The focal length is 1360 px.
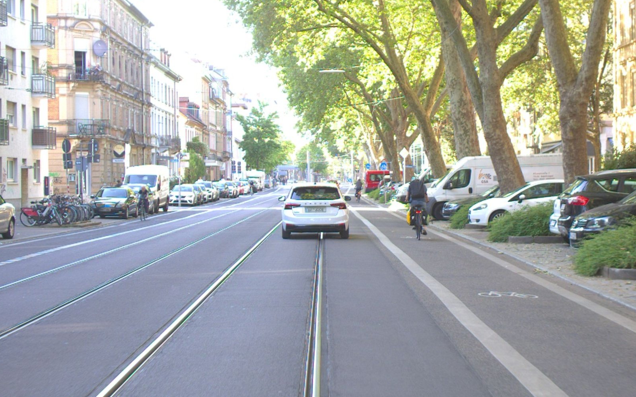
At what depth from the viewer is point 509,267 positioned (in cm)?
2381

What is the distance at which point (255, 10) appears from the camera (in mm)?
63466

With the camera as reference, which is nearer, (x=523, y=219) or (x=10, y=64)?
(x=523, y=219)

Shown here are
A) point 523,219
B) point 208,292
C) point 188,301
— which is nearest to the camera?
point 188,301

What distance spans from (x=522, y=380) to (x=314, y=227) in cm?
2355

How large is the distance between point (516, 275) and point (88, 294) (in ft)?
24.3

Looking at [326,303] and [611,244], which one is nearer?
[326,303]

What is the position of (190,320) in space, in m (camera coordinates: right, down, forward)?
(-1.36, 1.29, 14.54)

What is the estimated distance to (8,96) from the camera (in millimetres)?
63586

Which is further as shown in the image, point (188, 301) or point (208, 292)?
point (208, 292)

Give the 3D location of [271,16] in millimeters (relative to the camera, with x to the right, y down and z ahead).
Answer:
(-2120, -8237, 62230)

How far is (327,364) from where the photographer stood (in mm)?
10911

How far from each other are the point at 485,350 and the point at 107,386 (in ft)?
12.3

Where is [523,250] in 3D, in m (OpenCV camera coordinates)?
(4.32, 1.08, 28.60)

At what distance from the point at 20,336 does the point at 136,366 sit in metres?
2.47

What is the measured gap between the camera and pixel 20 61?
6278cm

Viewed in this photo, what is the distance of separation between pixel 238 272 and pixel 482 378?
37.4 feet

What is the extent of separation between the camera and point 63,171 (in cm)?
7476

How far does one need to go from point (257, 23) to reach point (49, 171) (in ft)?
53.5

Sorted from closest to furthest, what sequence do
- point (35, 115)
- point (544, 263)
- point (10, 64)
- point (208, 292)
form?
point (208, 292) < point (544, 263) < point (10, 64) < point (35, 115)

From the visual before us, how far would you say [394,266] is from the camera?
2304cm

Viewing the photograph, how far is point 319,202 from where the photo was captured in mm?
33576

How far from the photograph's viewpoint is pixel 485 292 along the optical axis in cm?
1834
